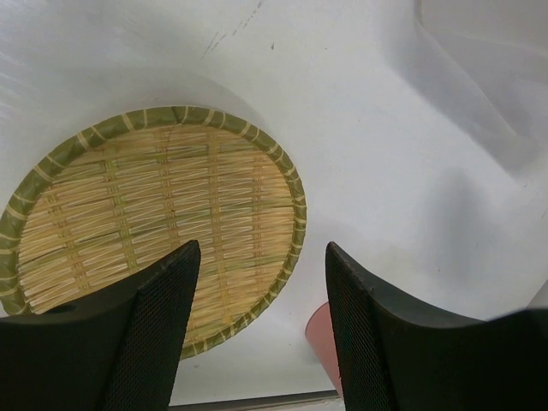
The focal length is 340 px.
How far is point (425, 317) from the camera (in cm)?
6.9
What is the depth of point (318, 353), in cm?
31.8
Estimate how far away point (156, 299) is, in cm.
9.4
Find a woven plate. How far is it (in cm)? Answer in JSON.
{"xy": [151, 180], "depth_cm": 18.1}
